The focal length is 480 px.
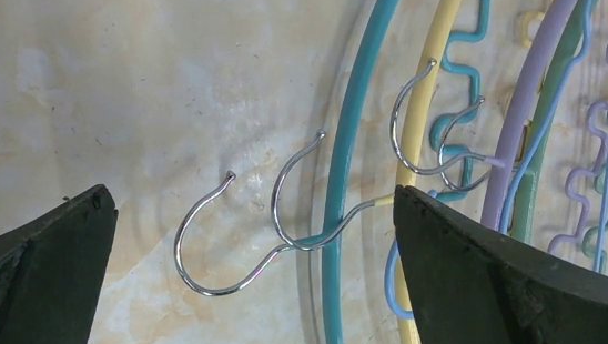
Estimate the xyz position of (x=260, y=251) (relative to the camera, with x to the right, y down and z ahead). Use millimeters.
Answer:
(-23, 39, 242)

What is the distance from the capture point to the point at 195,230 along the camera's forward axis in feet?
0.727

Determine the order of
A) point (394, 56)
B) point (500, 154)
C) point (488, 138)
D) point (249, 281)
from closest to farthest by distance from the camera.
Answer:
point (249, 281), point (394, 56), point (500, 154), point (488, 138)

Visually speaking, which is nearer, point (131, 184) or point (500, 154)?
point (131, 184)

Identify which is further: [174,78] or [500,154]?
[500,154]

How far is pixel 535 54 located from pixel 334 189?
14.8cm

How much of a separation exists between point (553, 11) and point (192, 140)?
22.6 centimetres

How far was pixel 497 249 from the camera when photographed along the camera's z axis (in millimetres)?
101

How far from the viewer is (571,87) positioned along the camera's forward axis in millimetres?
343

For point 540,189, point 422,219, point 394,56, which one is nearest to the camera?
point 422,219

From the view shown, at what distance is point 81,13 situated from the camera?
0.581 ft

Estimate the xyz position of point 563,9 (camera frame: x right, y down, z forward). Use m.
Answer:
(0.151, -0.096, 0.290)

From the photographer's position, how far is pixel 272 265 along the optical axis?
248 millimetres

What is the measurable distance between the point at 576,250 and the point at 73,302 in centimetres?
36.9

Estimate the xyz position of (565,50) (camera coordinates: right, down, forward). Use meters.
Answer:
(0.164, -0.078, 0.316)

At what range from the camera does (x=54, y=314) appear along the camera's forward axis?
0.334 ft

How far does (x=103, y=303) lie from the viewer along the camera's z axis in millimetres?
206

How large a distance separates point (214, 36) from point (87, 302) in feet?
0.420

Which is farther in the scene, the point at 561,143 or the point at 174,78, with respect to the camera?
the point at 561,143

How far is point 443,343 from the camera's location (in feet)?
0.390

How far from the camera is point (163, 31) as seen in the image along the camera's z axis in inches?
7.68

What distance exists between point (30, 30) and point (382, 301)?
0.761ft

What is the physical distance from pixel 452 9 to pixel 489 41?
2.34 inches
